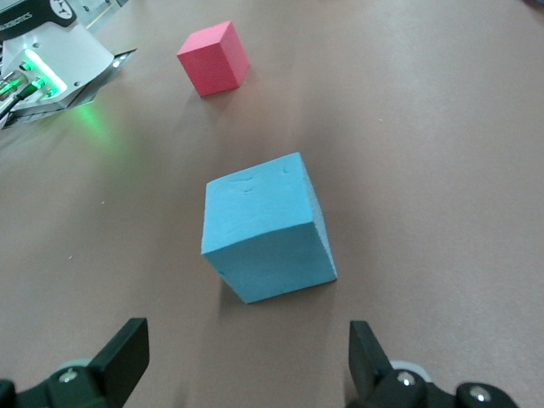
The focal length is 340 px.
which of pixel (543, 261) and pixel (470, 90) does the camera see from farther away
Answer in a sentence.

Pixel (470, 90) is further.

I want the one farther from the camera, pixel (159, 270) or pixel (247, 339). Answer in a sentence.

Pixel (159, 270) is deeper.

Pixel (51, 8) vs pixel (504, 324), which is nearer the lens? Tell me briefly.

Pixel (504, 324), I think.

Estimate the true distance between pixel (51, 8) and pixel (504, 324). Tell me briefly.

~730 millimeters

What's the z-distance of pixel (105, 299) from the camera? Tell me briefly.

Close to 265 millimeters.

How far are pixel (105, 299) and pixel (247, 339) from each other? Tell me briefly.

Roughly 129 millimeters in a straight line.

